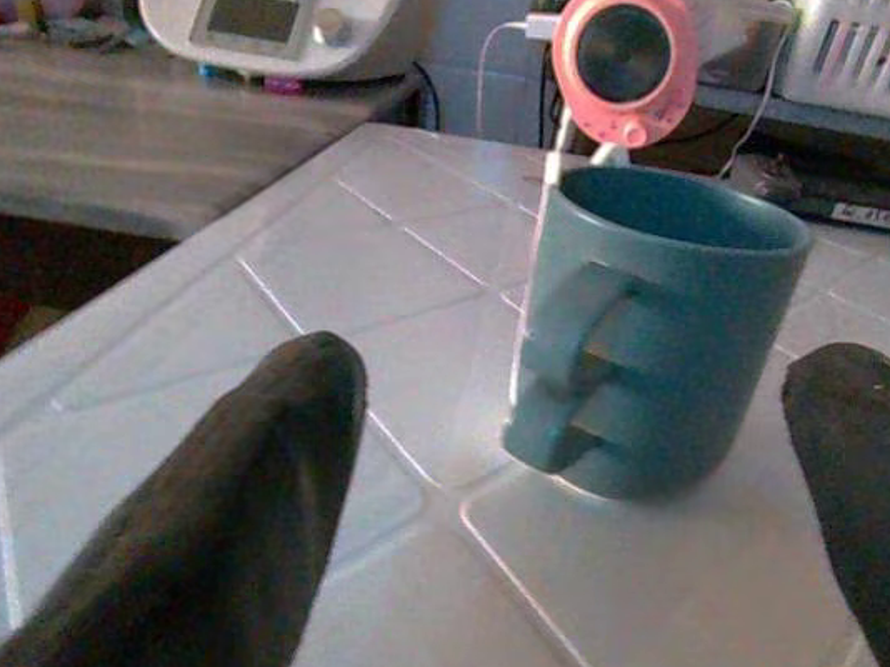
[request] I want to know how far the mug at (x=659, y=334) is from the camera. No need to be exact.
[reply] The mug at (x=659, y=334) sits about 0.19 m away.
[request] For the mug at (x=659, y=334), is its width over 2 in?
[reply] yes
